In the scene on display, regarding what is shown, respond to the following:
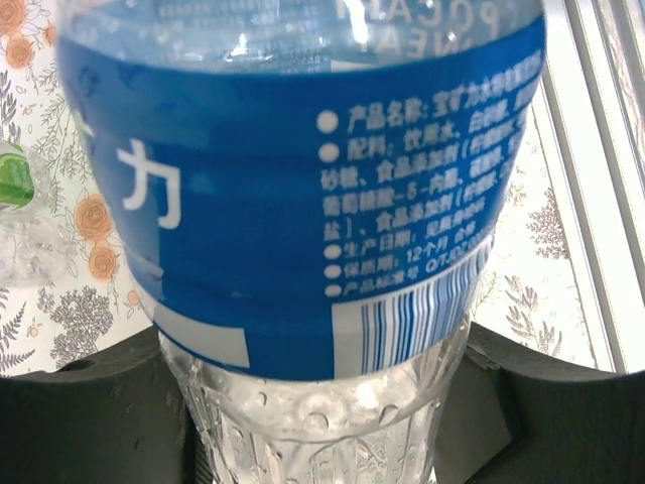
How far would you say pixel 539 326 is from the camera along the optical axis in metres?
0.29

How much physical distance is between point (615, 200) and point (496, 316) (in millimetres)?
121

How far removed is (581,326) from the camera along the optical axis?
286 millimetres

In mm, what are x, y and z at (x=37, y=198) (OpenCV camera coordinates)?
(-250, -40, 347)

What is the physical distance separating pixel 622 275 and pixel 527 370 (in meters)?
0.28

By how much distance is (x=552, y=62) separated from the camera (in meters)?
0.30

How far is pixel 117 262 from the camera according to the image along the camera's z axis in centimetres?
34.1

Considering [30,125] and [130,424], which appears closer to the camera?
[130,424]

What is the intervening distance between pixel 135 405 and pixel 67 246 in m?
0.34

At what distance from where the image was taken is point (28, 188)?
324mm

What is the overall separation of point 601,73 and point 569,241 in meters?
0.13

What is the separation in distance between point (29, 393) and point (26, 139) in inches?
16.08

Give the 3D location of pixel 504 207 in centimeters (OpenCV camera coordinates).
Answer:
(14.0, -2.7, 29.6)

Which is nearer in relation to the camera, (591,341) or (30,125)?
(591,341)

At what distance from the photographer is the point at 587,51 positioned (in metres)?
0.29

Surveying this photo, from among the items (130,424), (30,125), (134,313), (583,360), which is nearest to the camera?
(130,424)

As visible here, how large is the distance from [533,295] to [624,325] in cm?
6.5

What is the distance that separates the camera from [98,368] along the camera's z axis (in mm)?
71

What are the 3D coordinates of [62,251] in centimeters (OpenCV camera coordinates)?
(-22.8, 0.8, 34.8)

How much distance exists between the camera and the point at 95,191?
34.6 cm

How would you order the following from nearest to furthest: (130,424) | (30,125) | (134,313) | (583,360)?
1. (130,424)
2. (583,360)
3. (134,313)
4. (30,125)

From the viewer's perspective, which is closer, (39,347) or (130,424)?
(130,424)

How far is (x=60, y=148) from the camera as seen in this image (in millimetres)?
353
